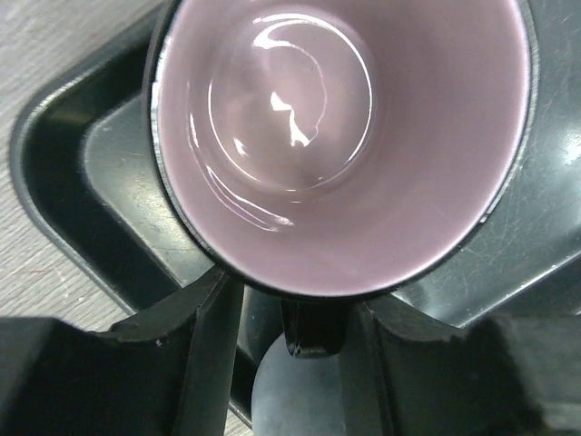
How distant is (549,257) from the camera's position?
21.1 cm

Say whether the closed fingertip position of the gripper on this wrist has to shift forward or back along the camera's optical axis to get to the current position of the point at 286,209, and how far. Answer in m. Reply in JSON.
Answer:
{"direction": "back", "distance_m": 0.020}

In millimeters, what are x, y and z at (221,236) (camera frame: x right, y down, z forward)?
(-17, 4, 86)

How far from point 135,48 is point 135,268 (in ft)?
0.302

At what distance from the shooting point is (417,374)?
0.176ft

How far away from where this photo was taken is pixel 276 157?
14.6cm

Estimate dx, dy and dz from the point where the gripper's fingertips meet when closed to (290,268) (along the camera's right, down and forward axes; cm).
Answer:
(0.2, -0.5, -5.9)

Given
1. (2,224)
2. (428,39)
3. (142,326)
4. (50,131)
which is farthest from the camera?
(2,224)

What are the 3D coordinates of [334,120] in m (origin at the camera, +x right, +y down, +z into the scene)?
(0.018, -0.041, 0.145)

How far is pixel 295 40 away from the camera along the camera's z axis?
0.136 metres

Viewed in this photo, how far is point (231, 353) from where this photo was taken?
0.392 ft

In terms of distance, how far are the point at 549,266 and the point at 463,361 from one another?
0.722 ft

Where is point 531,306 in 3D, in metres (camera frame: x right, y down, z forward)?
(0.144, 0.052, 0.209)

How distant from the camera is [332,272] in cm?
9.2

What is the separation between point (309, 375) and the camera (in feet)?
0.473

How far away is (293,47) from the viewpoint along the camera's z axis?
0.137 metres

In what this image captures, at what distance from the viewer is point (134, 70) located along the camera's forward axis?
131 mm

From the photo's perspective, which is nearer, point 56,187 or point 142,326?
point 142,326

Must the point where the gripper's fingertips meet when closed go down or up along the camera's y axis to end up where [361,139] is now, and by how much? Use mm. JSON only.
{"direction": "up", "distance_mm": 50}

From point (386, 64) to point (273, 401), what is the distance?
14.0 centimetres

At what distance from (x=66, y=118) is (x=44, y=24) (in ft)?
0.114

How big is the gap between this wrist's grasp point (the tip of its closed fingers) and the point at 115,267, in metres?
0.074

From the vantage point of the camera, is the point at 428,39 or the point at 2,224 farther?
the point at 2,224

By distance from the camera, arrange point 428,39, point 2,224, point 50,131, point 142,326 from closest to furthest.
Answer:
point 142,326, point 428,39, point 50,131, point 2,224

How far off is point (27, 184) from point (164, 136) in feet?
0.268

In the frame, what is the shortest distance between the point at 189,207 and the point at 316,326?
0.207ft

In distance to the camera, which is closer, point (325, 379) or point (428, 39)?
point (428, 39)
